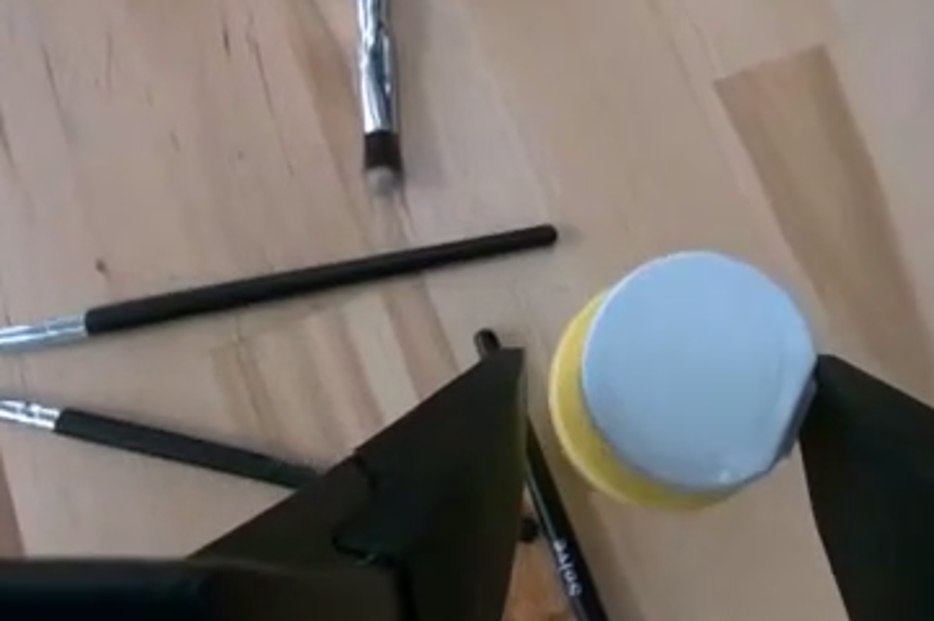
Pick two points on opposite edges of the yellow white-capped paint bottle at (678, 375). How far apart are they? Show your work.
Actual size ~ 2.6 cm
Endpoints: (624, 279), (741, 484)
Size in the image = sqrt((741 - 624)**2 + (484 - 279)**2) = 236 px
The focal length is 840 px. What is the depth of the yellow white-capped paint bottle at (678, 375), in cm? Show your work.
Depth = focal length * actual size / size in the image = 840 * 2.6 / 236 = 9.3 cm
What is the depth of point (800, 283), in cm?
20.3
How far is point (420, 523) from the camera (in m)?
0.065
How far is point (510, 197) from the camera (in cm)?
20.4
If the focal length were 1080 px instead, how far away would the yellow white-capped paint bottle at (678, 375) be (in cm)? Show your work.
Depth = focal length * actual size / size in the image = 1080 * 2.6 / 236 = 11.9 cm
